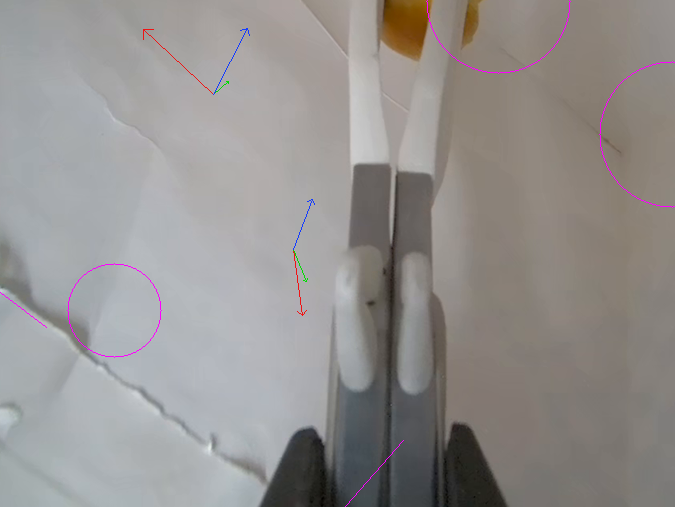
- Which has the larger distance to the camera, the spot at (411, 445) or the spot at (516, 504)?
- The spot at (516, 504)
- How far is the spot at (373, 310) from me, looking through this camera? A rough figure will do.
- 9 centimeters
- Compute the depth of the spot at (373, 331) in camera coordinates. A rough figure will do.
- 9 centimeters
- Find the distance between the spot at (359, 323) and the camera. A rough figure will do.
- 9 centimeters
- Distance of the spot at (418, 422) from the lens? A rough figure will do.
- 8 centimeters
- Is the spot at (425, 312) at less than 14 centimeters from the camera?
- Yes
